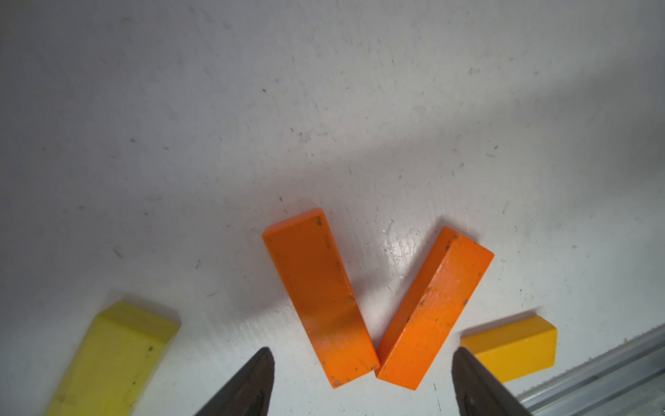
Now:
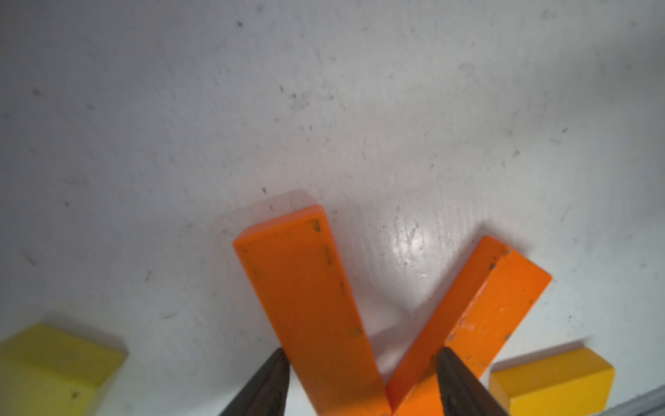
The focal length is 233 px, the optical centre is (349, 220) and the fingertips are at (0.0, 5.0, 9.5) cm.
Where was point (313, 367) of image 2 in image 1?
[317, 325]
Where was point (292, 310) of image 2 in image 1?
[303, 281]
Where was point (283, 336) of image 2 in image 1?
[296, 301]
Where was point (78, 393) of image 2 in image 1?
[153, 347]
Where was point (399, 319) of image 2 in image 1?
[383, 292]
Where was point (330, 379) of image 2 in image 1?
[331, 334]
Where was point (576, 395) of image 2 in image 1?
[528, 352]
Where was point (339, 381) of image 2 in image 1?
[337, 336]
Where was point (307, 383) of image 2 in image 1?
[314, 338]
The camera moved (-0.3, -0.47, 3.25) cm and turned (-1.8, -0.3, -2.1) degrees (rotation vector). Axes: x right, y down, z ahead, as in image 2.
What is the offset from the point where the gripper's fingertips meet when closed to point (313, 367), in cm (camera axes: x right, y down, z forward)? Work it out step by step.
Same point in image 1: (317, 325)
Lens distortion: small
Corrected for the turn = (317, 325) rotated by (1.8, 0.3, 2.1) degrees = (315, 315)
Disparity in y = 315 - 367 = -52 px
Pixels from centre = 315 - 220 = 95 px
Depth = (focal length · move down - pixels from centre · move ahead) / disparity = (233 · (-0.47) - 95 · 3.25) / (-52) = (-109.51 - 308.75) / (-52) = -418.26 / (-52) = 8.0 cm
Right of the camera ≈ -1.3 cm
Down from the camera ≈ 4.8 cm
From the fingertips = (right, down, depth) - fingertips = (-1.3, 4.8, 8.0) - (0.0, 5.0, 9.5) = (-1.3, -0.2, -1.5) cm
Would closing now pinch that exact spot? yes
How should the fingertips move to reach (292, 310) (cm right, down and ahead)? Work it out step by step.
Same point in image 1: (303, 281)
Lens distortion: small
Corrected for the turn = (303, 281) rotated by (1.8, 0.3, 2.1) degrees = (303, 271)
Disparity in y = 271 - 310 = -39 px
Pixels from centre = 271 - 220 = 51 px
Depth = (focal length · move down - pixels from centre · move ahead) / disparity = (233 · (-0.47) - 51 · 3.25) / (-39) = (-109.51 - 165.75) / (-39) = -275.26 / (-39) = 7.1 cm
Right of the camera = (x - centre x) · depth / focal length = (292 - 349) · 7.1 / 233 = -1.7 cm
Down from the camera = (y - centre y) · depth / focal length = (310 - 220) · 7.1 / 233 = 2.7 cm
From the fingertips = (right, down, depth) - fingertips = (-1.7, 2.7, 7.1) - (0.0, 5.0, 9.5) = (-1.7, -2.3, -2.4) cm
Would closing now pinch that exact spot? no
